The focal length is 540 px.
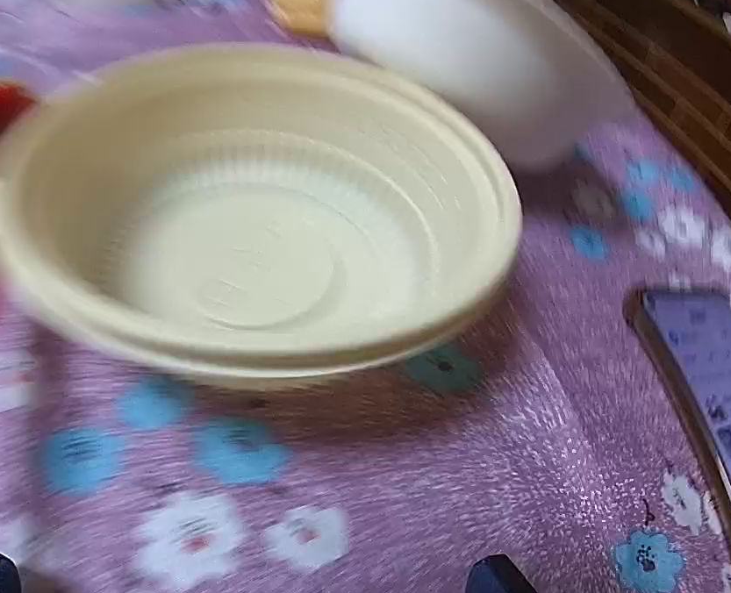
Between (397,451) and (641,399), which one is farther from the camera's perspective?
(641,399)

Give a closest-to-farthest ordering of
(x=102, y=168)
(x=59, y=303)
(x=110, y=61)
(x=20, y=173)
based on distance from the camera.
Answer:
1. (x=59, y=303)
2. (x=20, y=173)
3. (x=102, y=168)
4. (x=110, y=61)

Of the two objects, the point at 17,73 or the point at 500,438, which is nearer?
the point at 500,438

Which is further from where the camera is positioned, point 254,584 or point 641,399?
point 641,399

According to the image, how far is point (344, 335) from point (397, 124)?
0.094 metres

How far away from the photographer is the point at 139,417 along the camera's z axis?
130 mm

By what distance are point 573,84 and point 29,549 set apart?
21.4cm

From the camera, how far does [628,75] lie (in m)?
0.906

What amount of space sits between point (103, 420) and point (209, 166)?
95mm

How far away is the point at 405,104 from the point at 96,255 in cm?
11.0

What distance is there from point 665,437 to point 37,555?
198 millimetres

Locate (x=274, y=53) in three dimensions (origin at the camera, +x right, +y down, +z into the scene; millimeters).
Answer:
(-27, -88, 177)

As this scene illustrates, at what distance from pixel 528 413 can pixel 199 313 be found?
10.3 cm

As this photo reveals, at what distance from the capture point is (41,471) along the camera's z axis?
11.2 cm

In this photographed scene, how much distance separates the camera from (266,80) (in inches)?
6.89

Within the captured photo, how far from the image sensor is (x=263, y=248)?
0.559 feet

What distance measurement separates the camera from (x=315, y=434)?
0.138 m

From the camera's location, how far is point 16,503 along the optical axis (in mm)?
104

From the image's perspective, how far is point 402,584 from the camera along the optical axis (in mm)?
116

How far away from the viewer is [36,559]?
0.317 ft

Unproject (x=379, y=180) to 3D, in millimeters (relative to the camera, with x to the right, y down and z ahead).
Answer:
(6, -40, 182)

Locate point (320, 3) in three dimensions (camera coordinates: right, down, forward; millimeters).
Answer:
(-18, -196, 319)

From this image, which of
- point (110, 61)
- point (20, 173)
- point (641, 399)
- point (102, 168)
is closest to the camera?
point (20, 173)
